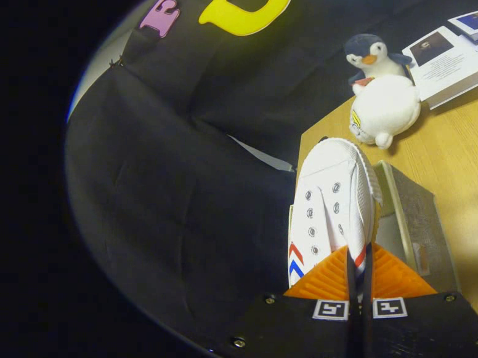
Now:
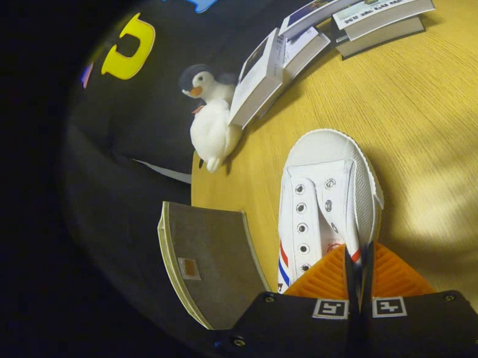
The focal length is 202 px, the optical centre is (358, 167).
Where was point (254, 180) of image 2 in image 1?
[452, 161]
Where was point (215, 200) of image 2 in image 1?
hidden
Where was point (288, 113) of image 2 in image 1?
out of view
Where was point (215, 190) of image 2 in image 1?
hidden
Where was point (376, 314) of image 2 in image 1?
on the gripper
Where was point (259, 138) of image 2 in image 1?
[455, 121]
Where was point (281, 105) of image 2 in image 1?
out of view
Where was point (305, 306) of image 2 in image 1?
on the gripper
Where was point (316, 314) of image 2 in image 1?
on the gripper
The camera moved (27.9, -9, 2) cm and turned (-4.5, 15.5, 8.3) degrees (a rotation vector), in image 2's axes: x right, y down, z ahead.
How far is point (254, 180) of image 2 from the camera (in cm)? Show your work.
Same point in image 1: (452, 161)
Lens distortion: too large to triangulate
Depth by eye: about 36.4 cm
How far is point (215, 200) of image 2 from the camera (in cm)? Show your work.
Same point in image 1: hidden, so can't triangulate
Depth by eye: about 46.6 cm
